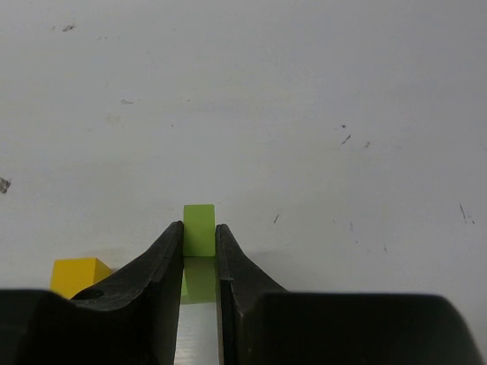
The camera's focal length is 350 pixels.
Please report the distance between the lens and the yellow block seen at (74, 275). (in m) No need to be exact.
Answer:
0.19 m
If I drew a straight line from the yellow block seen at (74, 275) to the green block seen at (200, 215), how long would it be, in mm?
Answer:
93 mm
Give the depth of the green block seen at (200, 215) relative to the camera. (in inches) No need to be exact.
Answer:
6 in
